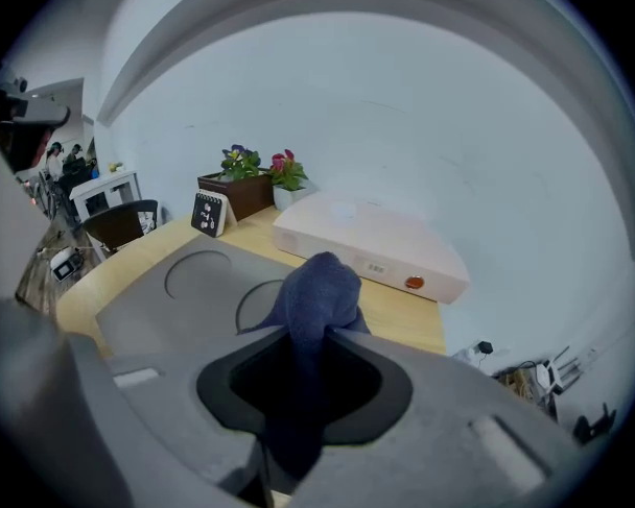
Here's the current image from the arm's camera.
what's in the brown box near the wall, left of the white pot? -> a plant with dark purple flowers
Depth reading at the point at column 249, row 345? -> Roughly 72 mm
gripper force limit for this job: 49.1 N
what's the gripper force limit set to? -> 49.1 N
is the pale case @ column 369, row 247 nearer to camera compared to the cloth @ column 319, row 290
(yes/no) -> No
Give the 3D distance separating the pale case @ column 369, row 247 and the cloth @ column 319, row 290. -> Roughly 145 mm
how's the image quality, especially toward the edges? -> it's a bit soft, with fisheye distortion and dark corners.
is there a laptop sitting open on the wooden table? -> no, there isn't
